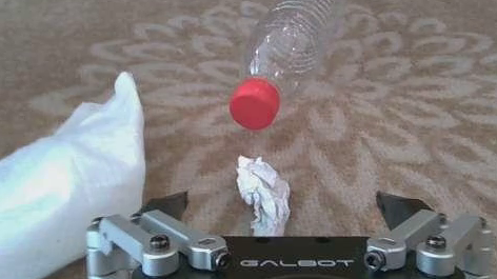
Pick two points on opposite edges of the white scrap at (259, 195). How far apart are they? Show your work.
Real size ≈ 2.7 cm
Opposite edges: (241, 195), (289, 195)
Size in the image = 289 − 241 = 48 px
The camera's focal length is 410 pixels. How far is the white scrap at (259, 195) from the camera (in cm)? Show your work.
Distance from the camera = focal length × real size ÷ size in the image = 410 × 2.7 ÷ 48 = 23.1 cm
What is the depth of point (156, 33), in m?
0.43
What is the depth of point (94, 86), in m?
0.34
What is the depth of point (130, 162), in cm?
22.1
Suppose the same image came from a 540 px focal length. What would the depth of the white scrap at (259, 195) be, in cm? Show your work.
Distance from the camera = focal length × real size ÷ size in the image = 540 × 2.7 ÷ 48 = 30.4 cm
